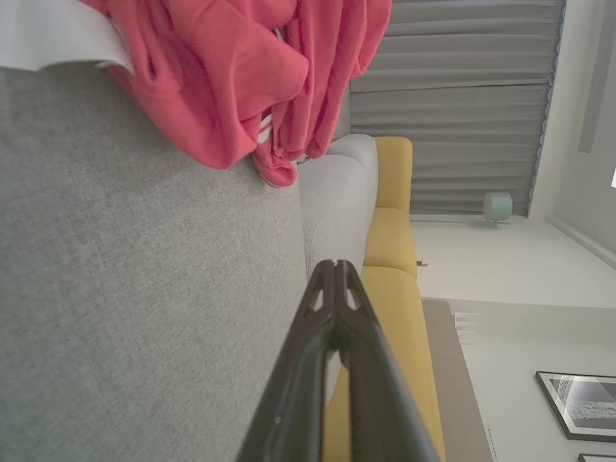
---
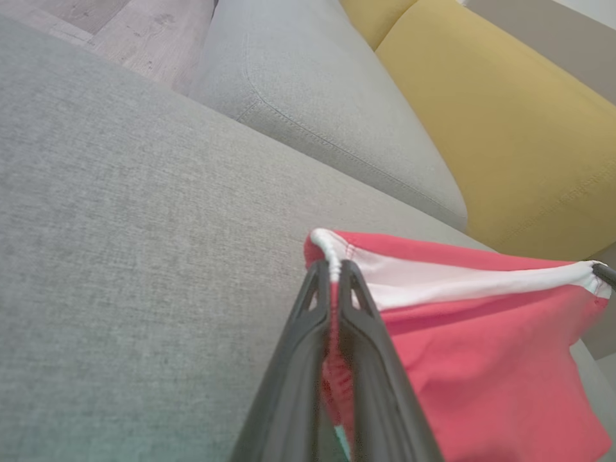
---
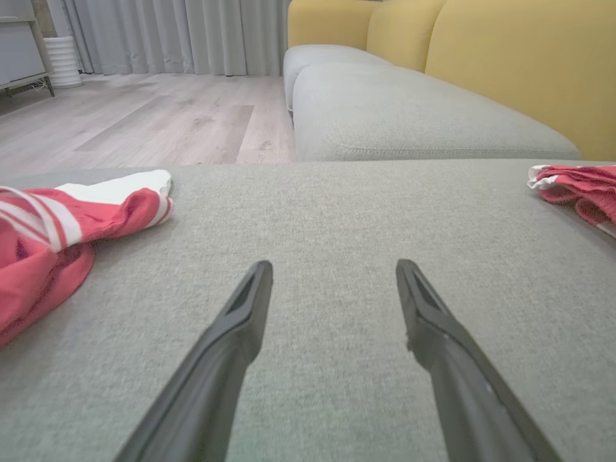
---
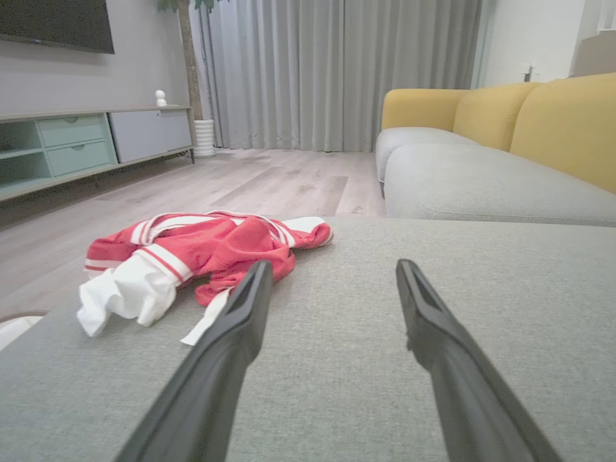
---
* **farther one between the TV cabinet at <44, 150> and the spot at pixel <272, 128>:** spot at pixel <272, 128>
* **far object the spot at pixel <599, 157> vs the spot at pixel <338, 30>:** spot at pixel <338, 30>
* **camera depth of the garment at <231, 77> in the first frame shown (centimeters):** 12
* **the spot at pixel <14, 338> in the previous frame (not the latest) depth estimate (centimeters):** 16
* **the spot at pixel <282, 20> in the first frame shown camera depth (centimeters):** 16
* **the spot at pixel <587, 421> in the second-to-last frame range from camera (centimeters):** 12
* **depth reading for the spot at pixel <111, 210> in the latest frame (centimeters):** 175
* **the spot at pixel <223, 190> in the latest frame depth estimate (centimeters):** 212
